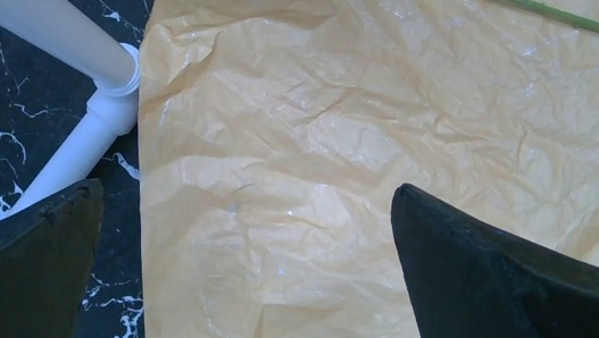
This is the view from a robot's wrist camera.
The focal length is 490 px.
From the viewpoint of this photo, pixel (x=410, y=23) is three hundred twenty-three millimetres away.
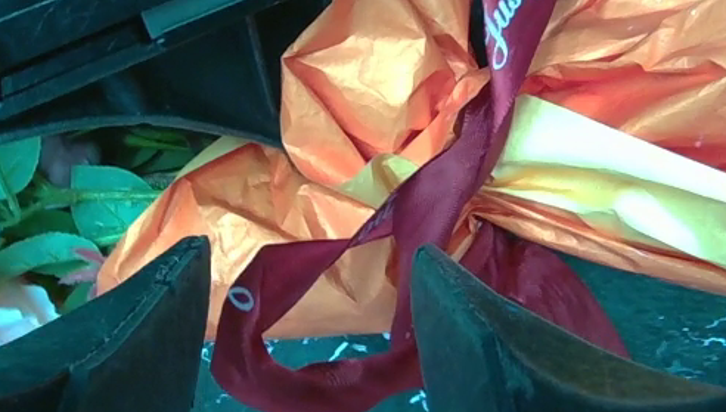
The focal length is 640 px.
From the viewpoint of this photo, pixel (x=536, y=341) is eighty-eight millimetres away.
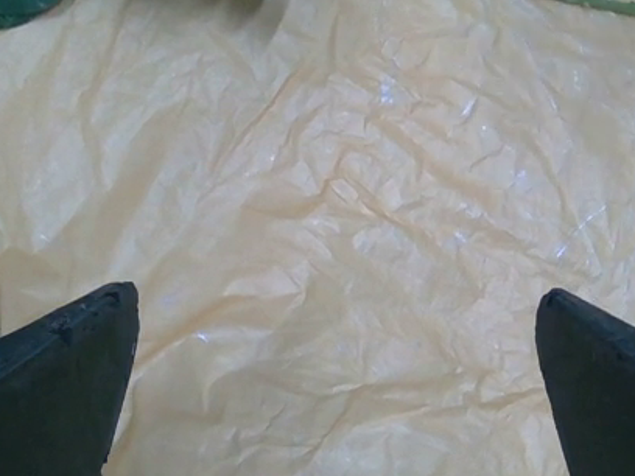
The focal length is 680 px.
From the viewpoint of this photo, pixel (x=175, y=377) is two hundred seventy-one millimetres away.
